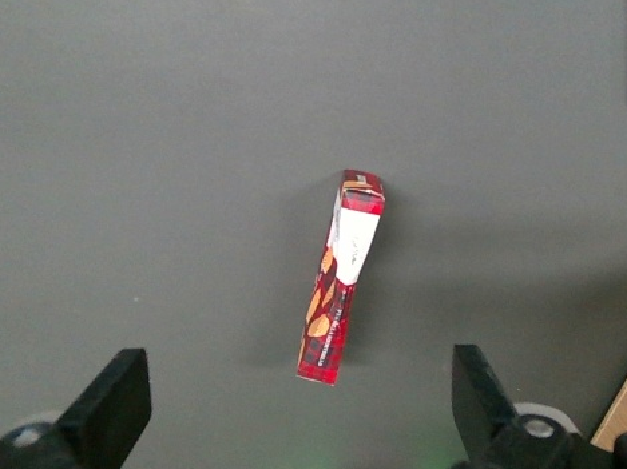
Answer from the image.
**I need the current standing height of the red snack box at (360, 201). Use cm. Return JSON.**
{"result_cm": 11.8}

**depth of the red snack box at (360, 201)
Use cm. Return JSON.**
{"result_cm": 48.6}

